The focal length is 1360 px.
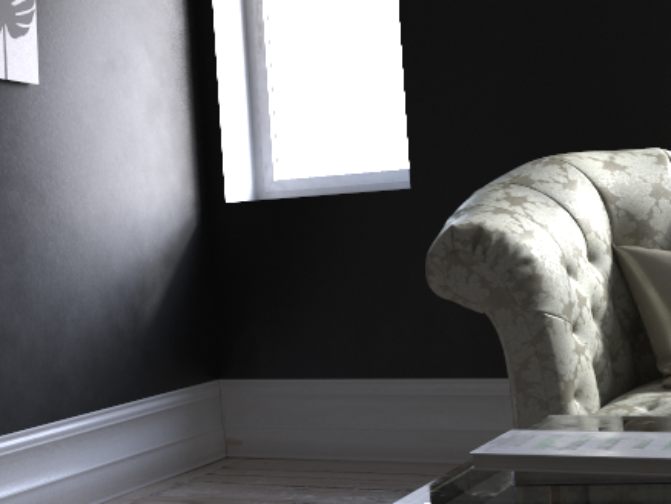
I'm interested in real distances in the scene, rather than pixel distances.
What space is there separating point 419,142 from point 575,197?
1.45 meters

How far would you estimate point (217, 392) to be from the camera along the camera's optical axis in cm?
581

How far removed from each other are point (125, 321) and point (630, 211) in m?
1.97

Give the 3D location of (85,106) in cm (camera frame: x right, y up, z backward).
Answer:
(-93, 54, -500)

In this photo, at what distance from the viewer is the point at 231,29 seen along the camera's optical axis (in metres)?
5.94

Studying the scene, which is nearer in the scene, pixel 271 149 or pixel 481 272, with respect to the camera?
pixel 481 272

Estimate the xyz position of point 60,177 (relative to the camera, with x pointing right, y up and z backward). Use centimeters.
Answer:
(-99, 27, -483)

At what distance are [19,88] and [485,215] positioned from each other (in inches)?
70.0

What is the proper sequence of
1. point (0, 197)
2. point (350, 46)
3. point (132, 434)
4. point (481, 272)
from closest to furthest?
point (481, 272) → point (0, 197) → point (132, 434) → point (350, 46)

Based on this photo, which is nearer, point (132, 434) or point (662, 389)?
point (662, 389)

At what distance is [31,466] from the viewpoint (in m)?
4.55

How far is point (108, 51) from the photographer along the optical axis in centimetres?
517

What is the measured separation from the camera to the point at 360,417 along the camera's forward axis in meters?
5.59

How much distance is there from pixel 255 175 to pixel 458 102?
3.62ft

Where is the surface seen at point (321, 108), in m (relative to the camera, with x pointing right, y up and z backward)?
(-0.06, 0.63, -5.99)

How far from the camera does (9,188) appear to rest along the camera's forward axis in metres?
4.54

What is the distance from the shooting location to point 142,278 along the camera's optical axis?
5.32 m

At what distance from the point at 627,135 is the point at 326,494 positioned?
5.60 ft

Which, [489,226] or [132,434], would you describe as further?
[132,434]

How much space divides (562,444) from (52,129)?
3179 mm

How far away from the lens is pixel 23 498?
4.48 m

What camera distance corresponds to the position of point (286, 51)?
19.8 ft

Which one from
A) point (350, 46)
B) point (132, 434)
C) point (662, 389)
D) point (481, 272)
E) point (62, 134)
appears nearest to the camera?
point (481, 272)
